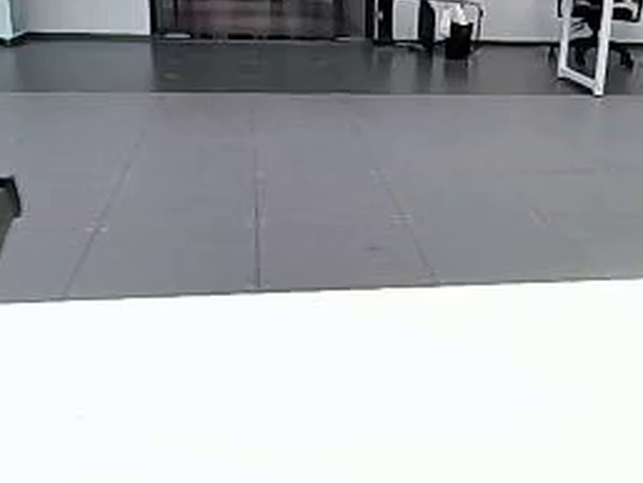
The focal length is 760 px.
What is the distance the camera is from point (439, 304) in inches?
17.96

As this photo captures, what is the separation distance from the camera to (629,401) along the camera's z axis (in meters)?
0.369

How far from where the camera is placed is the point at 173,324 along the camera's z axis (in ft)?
1.419

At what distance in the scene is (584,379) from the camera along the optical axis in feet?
1.267

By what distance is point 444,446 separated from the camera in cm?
34.1

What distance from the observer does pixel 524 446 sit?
34.1cm

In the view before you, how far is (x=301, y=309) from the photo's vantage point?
0.448m

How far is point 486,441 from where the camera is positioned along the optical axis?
342 millimetres

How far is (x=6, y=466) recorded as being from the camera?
13.04 inches
